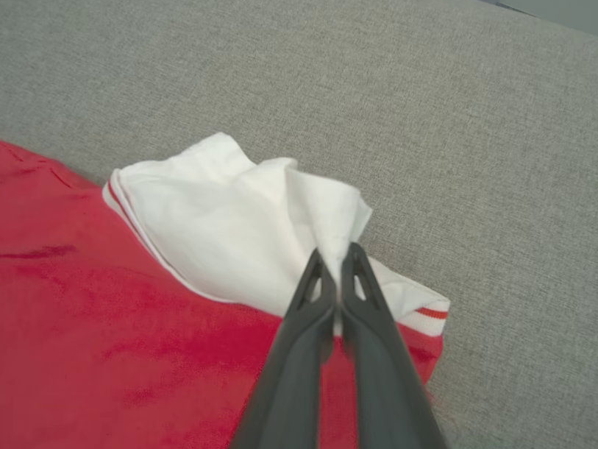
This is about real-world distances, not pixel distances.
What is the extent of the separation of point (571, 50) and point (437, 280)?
0.182 m

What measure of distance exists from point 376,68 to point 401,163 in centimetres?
6.9

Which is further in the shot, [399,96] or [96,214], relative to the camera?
[399,96]

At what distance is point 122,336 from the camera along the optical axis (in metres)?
0.196

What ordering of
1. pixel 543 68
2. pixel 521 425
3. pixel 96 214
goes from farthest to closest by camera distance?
pixel 543 68 > pixel 96 214 > pixel 521 425

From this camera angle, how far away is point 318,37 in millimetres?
238

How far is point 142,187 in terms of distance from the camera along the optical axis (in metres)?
0.138

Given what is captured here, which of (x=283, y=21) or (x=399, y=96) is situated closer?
(x=399, y=96)

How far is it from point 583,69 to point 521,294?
156 millimetres

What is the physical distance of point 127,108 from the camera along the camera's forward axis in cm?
23.5

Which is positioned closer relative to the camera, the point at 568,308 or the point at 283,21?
the point at 568,308

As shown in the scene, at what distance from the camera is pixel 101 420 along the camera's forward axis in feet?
0.613

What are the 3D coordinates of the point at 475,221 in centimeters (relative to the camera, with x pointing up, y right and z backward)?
(0.1, 9.5, -18.9)

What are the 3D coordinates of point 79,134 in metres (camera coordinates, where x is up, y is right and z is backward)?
(0.057, -0.139, -0.234)

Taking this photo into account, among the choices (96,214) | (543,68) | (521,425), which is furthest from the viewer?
(543,68)

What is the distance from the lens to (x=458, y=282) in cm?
18.2

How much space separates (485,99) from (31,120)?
0.956 ft

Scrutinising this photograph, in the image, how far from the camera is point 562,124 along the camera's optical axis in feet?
0.664

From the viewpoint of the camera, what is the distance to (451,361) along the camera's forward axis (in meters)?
0.173

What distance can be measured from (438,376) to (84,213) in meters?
0.200

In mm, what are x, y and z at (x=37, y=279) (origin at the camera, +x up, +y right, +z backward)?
(-31, -149, -212)

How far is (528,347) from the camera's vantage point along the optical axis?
0.559 ft

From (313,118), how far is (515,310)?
0.505ft
